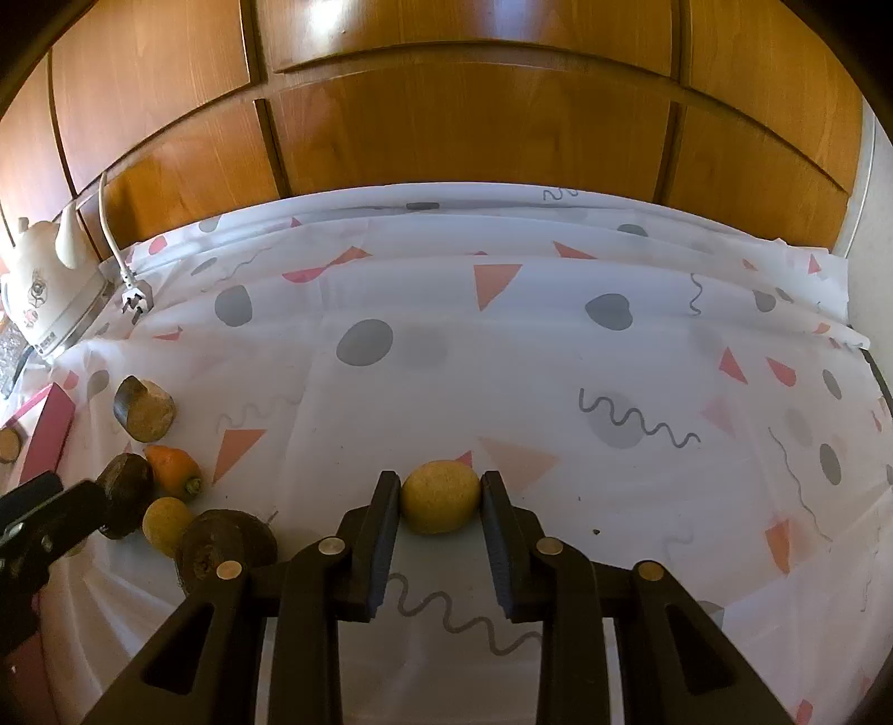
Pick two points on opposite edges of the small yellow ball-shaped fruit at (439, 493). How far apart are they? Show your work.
Real size ≈ 2.5 cm
Edge pixels: (438, 460), (442, 533)
Size in pixels = √((442 - 438)² + (533 - 460)²) = 73 px
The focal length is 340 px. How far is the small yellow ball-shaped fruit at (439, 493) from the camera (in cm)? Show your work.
Depth = focal length · real size / size in pixels = 340 · 2.5 / 73 = 11.6 cm
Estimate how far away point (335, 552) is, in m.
0.074
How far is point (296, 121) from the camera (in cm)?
22.7
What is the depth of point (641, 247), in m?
0.226
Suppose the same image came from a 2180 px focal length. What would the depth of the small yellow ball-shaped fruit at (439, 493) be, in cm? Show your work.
Depth = focal length · real size / size in pixels = 2180 · 2.5 / 73 = 74.7 cm
